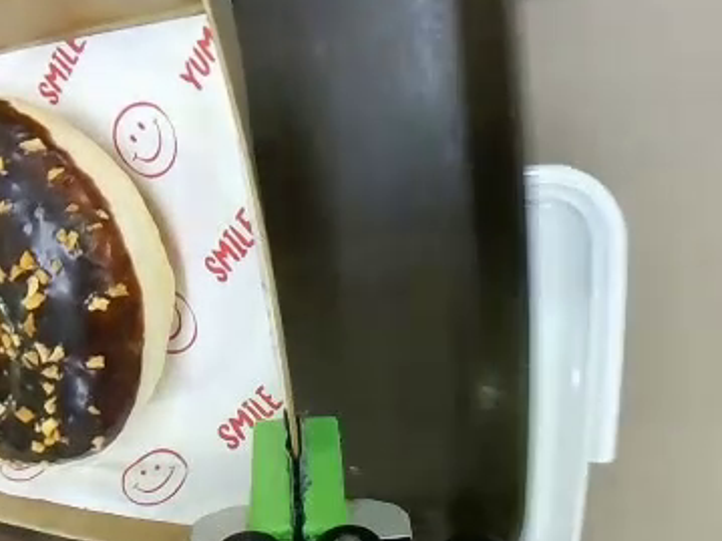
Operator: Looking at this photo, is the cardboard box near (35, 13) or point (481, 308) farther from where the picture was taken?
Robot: Point (481, 308).
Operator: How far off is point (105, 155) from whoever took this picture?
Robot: The depth is 15.5cm.
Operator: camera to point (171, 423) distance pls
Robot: It's roughly 17.5cm from the lens.
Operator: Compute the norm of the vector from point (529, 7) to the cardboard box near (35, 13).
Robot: Looks like 32.4cm.
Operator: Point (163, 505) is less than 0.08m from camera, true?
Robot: No.
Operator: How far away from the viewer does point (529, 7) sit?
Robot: Depth: 40.3cm.
